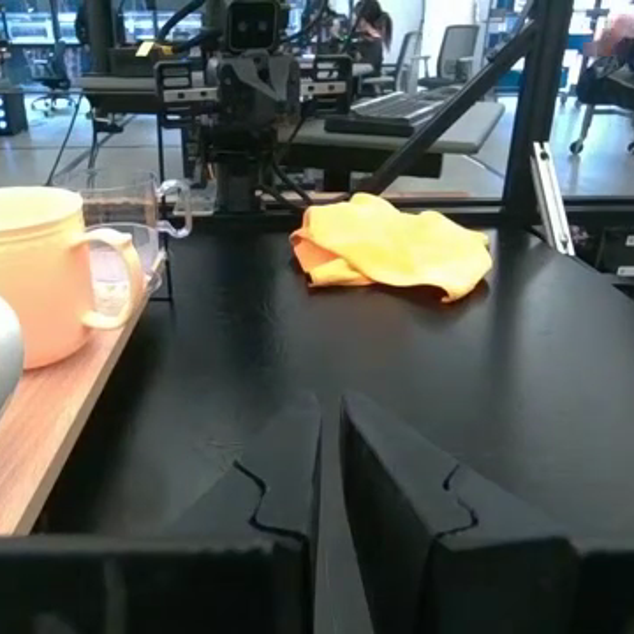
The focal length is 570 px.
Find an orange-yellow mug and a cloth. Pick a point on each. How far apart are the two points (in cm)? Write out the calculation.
Orange-yellow mug: at (13, 228), depth ≈ 27.4 cm
Cloth: at (365, 243), depth ≈ 57.9 cm
Difference in the image plane ≈ 21.9 cm
Depth difference = 57.9 - 27.4 = 30.5 cm
Distance = sqrt(difference in the image plane^2 + depth difference^2) = sqrt(21.9^2 + 30.5^2) = 37.5 cm
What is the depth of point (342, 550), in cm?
27.4
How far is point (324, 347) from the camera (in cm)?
44.9
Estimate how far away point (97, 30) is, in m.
1.168
